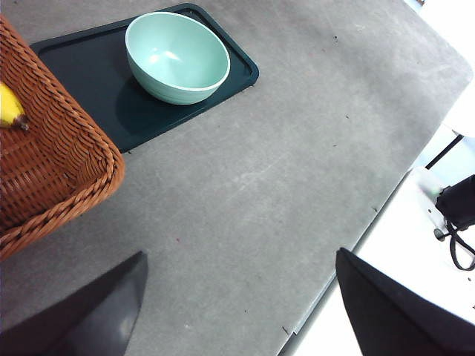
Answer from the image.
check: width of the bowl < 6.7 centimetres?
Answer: no
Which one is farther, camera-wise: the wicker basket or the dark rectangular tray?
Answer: the dark rectangular tray
